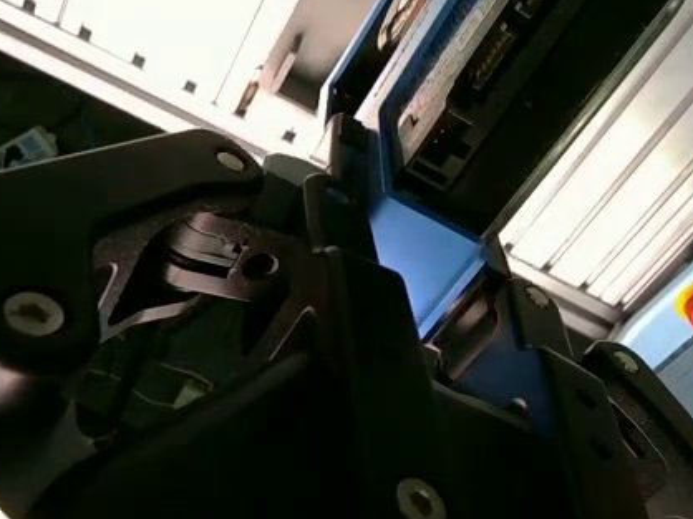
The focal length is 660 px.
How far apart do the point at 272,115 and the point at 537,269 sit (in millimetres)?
253

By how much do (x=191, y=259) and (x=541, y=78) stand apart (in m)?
0.071

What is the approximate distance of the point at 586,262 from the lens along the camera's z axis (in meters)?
0.546

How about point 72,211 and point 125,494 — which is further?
point 72,211

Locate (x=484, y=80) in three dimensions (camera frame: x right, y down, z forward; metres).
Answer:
(0.026, -0.034, 0.124)

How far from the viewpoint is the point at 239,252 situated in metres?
0.110

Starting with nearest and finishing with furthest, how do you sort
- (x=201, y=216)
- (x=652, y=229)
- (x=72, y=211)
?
(x=72, y=211) → (x=201, y=216) → (x=652, y=229)

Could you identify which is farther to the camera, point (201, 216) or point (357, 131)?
point (357, 131)

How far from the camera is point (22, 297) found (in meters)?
0.070

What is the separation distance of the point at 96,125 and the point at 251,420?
142.2 cm

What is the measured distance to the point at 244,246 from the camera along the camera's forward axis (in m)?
0.109

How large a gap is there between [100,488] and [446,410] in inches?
1.79

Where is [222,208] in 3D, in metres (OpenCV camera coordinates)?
(-0.020, -0.008, 0.105)

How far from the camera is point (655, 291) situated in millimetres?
558

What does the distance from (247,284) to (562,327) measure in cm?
6.0

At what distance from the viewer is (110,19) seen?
443 millimetres

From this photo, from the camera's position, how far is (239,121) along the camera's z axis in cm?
48.4

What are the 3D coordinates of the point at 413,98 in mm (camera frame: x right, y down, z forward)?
(15, -37, 147)

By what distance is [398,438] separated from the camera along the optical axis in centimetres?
7.4

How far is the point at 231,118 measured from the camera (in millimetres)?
482

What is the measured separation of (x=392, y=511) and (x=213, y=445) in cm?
2.0

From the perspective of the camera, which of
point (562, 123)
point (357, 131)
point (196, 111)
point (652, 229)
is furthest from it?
point (652, 229)

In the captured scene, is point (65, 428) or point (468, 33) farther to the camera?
point (468, 33)
